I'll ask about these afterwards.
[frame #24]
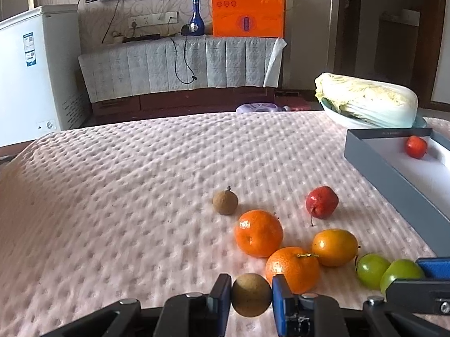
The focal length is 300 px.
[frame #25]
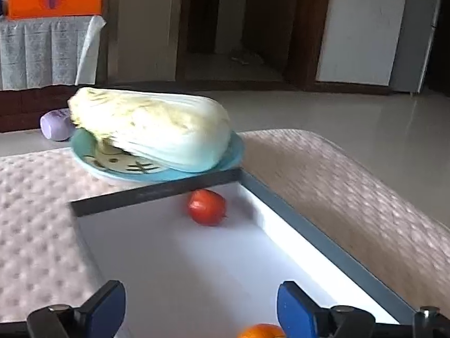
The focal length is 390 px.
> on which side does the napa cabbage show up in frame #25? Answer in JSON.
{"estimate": "left"}
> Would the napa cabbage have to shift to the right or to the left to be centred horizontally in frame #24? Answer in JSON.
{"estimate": "left"}
